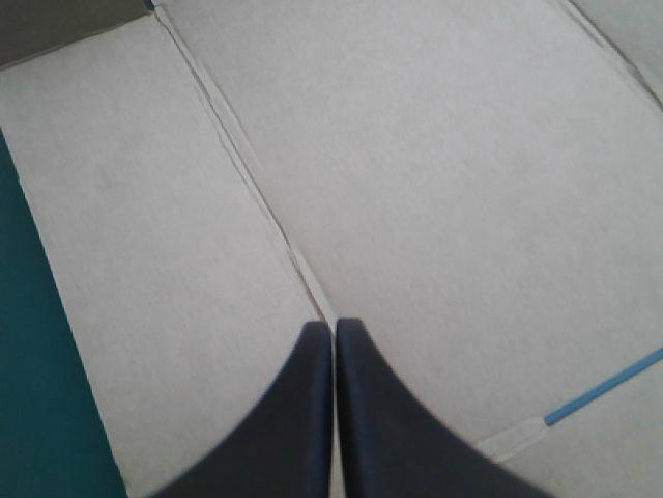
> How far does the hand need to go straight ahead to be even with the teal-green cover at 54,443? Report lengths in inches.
roughly 3.2 in
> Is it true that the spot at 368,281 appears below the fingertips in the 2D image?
no
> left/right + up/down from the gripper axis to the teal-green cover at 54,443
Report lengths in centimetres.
left by 12.2 cm; down by 10.1 cm
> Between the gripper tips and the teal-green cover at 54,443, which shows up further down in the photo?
the teal-green cover at 54,443
